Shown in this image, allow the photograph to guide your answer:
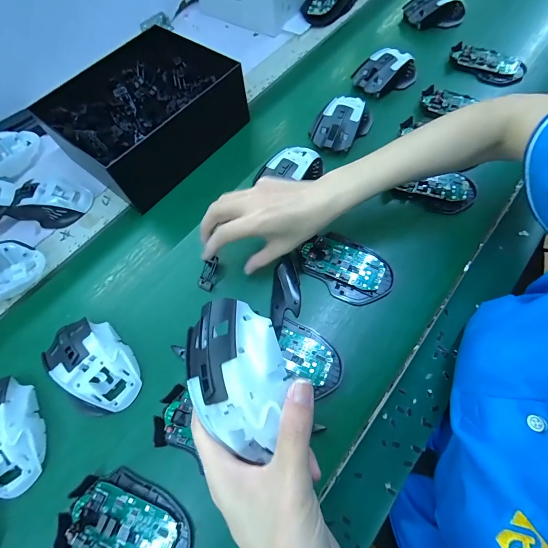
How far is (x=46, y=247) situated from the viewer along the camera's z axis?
398 millimetres

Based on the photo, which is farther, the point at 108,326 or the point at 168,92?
the point at 168,92

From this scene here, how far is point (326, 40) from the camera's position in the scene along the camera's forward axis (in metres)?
0.556

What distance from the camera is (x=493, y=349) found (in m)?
0.235

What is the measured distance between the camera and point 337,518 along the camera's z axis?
0.263 m

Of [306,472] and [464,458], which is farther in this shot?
[464,458]

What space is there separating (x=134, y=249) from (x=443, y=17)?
0.653 meters

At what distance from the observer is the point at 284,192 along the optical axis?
294mm

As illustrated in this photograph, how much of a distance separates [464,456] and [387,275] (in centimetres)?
18.6

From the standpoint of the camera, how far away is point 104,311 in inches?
13.99

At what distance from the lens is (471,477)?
210mm

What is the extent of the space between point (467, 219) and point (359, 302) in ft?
0.641

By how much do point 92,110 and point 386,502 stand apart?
23.29 inches

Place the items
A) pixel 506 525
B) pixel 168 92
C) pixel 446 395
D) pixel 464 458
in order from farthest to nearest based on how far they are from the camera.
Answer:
pixel 168 92, pixel 446 395, pixel 464 458, pixel 506 525

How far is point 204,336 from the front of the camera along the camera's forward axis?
195mm

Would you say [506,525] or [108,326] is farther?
[108,326]

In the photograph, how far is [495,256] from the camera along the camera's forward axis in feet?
1.185

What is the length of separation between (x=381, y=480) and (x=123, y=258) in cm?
37.8

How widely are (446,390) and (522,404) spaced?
0.099 m

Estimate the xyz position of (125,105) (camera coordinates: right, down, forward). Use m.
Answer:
(-0.221, -0.250, 0.443)

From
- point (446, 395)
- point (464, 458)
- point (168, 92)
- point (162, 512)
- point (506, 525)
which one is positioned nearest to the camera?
point (506, 525)

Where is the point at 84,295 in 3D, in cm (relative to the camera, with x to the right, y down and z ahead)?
(-23.3, 2.6, 36.5)

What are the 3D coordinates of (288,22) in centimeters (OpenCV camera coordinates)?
(2.8, -46.9, 55.6)
